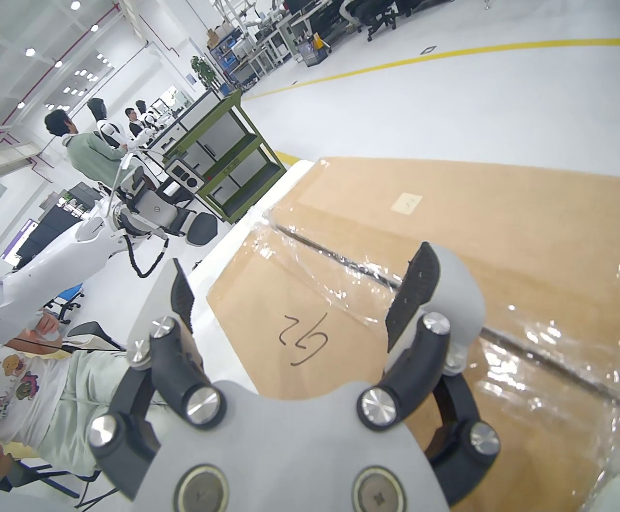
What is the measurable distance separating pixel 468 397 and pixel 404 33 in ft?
11.155

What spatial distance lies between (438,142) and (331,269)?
1384 millimetres

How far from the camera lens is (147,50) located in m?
4.796

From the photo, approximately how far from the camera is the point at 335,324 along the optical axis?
0.165 m

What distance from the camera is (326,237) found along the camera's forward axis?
0.695 feet

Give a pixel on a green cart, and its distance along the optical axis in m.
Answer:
[223, 155], 1.803 m

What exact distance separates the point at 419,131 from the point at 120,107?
648.6 centimetres

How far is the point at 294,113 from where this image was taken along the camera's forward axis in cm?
275.8

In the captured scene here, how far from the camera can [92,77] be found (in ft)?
15.573

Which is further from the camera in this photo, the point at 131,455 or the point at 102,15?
the point at 102,15

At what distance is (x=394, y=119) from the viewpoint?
1562 millimetres

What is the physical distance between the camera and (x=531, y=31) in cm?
123.5

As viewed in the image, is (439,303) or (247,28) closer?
(439,303)

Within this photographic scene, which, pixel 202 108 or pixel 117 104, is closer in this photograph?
pixel 202 108

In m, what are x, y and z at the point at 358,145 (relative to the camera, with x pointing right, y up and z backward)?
(0.400, 0.716, -1.639)

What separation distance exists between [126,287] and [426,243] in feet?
10.565

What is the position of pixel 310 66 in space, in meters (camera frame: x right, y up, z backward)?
(0.124, 2.919, -3.657)

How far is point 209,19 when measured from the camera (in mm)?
4512
